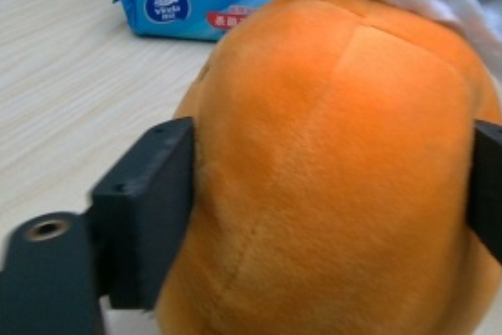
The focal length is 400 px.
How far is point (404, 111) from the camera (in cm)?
7.8
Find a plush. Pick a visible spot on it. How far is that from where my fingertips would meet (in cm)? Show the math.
Where the fingertips would meet: pixel (324, 142), depth ≈ 11.4 cm
Plush: pixel (337, 97), depth ≈ 7.7 cm
Forward = object depth - fingertip depth = 7.7 - 11.4 = -3.7 cm
Right of the fingertips ≈ -0.1 cm
Down from the fingertips ≈ -1.1 cm
Total distance = √(forward² + right² + down²) = √((-3.7)² + (-0.1)² + (-1.1)²) = 3.9 cm
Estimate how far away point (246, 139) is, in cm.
8.1
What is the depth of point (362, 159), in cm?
7.5
